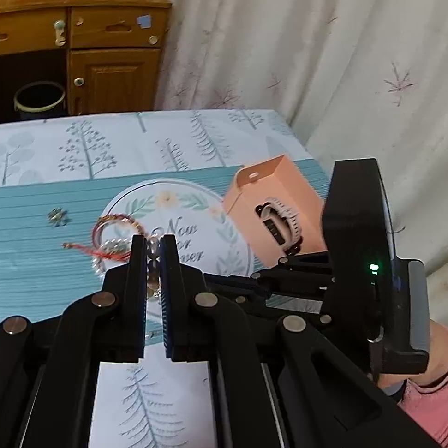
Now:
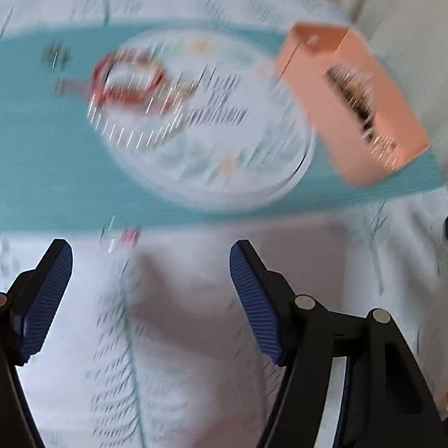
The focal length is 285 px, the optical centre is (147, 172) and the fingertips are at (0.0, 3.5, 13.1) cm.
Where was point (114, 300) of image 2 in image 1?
[131, 388]
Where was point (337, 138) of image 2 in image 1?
[269, 260]
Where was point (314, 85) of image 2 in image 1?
[253, 216]
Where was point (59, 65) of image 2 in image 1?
[62, 224]
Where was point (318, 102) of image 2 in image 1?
[256, 232]
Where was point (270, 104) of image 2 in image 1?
[220, 239]
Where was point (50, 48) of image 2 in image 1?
[52, 211]
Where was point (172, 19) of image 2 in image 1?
[142, 172]
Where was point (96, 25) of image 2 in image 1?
[83, 181]
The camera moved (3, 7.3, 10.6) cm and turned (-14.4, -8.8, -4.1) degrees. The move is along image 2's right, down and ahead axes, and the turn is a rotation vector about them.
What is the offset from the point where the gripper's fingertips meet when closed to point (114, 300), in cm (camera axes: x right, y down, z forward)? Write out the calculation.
Same point in image 1: (131, 388)
Lens distortion: too large to triangulate
Estimated depth ≈ 16.6 cm
Right of the camera ≈ -2.1 cm
Down from the camera ≈ 8.0 cm
Offset = (right, down, depth) − fingertips = (-2.1, 8.0, 16.6) − (0.0, 3.5, 13.1) = (-2.1, 4.5, 3.5) cm
Between the fingers? no
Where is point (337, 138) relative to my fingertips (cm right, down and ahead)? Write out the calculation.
Same point in image 1: (269, 260)
Lens distortion: too large to triangulate
Estimated depth ≈ 20.5 cm
Right of the camera ≈ 16.5 cm
Down from the camera ≈ -3.0 cm
Offset = (right, down, depth) − fingertips = (16.5, -3.0, 20.5) − (0.0, 3.5, 13.1) = (16.5, -6.5, 7.4) cm
Between the fingers? no
